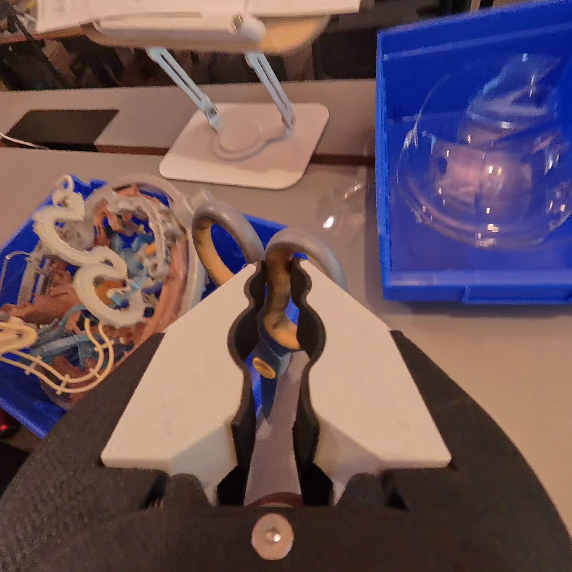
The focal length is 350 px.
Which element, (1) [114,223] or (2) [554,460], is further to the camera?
(1) [114,223]

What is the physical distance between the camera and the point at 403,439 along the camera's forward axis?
6.7cm

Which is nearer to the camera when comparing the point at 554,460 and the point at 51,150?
the point at 554,460

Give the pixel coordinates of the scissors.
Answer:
[268,312]

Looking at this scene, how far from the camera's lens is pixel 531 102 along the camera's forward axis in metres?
0.37

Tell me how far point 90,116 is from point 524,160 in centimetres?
70.2

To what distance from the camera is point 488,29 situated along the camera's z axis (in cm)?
37.8

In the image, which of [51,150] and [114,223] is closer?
[114,223]

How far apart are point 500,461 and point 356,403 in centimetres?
2.7

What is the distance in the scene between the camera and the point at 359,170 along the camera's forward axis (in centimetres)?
43.6

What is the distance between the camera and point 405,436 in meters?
0.07

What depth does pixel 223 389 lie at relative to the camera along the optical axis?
0.08m

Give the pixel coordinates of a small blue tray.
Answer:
(10,389)

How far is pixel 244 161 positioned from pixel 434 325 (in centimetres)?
33.0

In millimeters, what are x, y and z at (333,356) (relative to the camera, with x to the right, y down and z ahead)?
(11, 18, 86)

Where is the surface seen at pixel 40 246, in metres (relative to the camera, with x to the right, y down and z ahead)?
(-0.226, -0.036, 0.313)

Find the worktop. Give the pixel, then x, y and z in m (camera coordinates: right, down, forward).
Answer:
[446,353], at (0.137, 0.059, 0.302)

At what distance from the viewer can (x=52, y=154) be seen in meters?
0.61

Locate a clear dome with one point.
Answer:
[499, 173]

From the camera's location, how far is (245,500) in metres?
0.27
